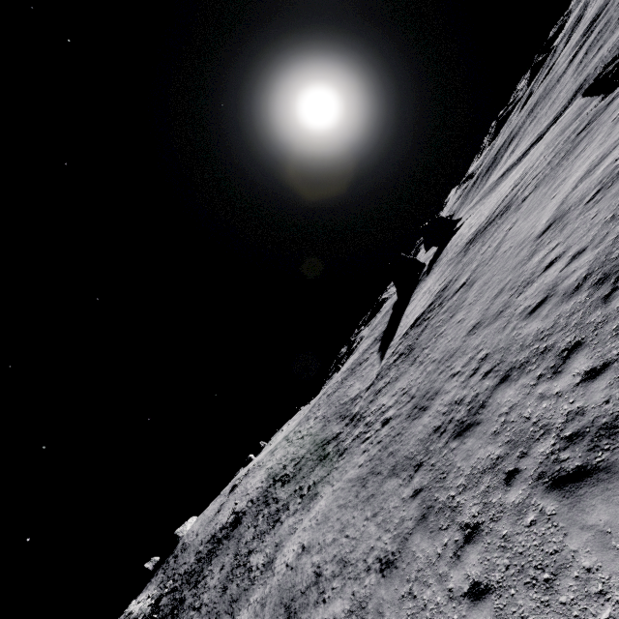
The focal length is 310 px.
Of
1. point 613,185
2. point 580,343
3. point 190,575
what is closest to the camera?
point 580,343

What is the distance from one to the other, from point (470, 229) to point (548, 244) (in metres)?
23.5

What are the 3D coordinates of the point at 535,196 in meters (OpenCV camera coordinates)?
(12.47, -6.22, 17.09)

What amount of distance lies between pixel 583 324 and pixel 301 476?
88.9 ft

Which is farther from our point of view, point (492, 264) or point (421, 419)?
point (492, 264)

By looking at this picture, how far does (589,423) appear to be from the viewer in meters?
4.89

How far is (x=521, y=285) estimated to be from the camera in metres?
11.1

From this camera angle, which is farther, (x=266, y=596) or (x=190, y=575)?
(x=190, y=575)

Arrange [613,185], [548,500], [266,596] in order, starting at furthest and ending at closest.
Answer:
[266,596], [613,185], [548,500]

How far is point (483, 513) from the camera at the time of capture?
5922 mm

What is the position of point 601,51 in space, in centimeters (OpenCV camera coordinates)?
(6407, -5663, 6800)

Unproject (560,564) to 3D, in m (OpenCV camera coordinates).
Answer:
(3.25, 3.30, 4.00)

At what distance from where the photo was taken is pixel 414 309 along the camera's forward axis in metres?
33.5

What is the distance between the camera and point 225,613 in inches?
812

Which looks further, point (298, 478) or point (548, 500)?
point (298, 478)

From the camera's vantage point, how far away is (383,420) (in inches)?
678

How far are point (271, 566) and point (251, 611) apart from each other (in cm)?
290

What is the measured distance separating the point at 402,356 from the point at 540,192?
12.9 m

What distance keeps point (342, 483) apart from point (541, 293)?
13.1 metres

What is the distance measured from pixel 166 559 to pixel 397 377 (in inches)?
2478

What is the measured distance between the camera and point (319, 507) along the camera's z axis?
57.7 feet

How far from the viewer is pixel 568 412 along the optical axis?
214 inches

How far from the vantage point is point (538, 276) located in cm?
1025
